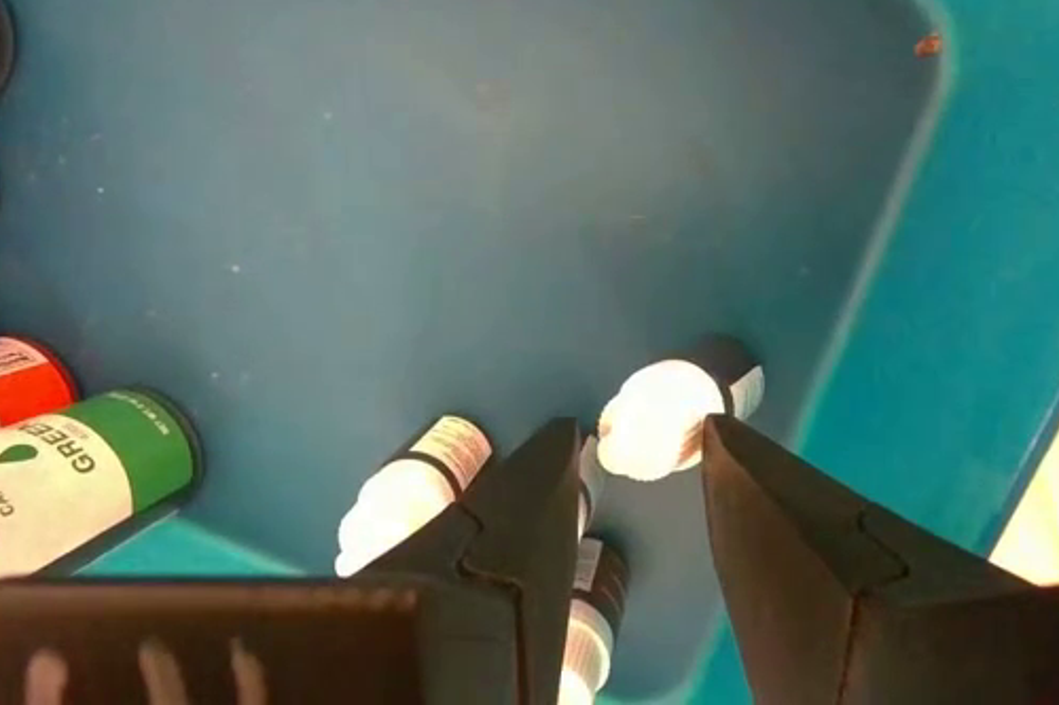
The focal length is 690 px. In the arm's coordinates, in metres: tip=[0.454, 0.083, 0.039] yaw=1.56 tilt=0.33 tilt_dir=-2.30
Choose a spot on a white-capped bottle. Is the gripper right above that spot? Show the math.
White-capped bottle: at (420, 481)
Going straight down, the gripper lands at: (646, 449)
Gap right in the picture ≈ -0.043 m
Gap up in the picture ≈ -0.010 m
Picture right, in the arm's axes = (cos(yaw), sin(yaw)) = (cos(1.56), sin(1.56)) = (0.011, 1.000)
Picture up, in the arm's axes = (-sin(yaw), cos(yaw)) = (-1.000, 0.011)
Move = gap right * picture right + gap up * picture up = -0.043 * (0.011, 1.000) + (-0.010) * (-1.000, 0.011) = (0.010, -0.043) m
Goal = tip + move = (0.454, 0.083) + (0.010, -0.043) = (0.464, 0.040) m
Distance to move = sqrt(0.010^2 + (-0.043)^2) = 0.044 m
Lined up (within 0.02 m)? 0.044 >= 0.02, so no
